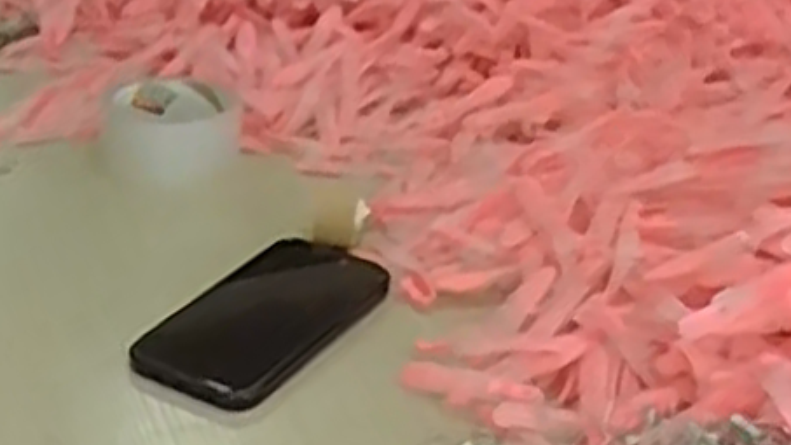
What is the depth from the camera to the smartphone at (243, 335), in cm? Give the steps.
Edge pixels: (172, 389), (359, 257)
True size across the line of sight ≈ 12.2 cm
Size in the image = √((359 - 172)² + (389 - 257)²) = 229 px
Focal length ≈ 1190 px
Distance from the camera = focal length × true size / size in the image = 1190 × 12.2 / 229 = 63.4 cm
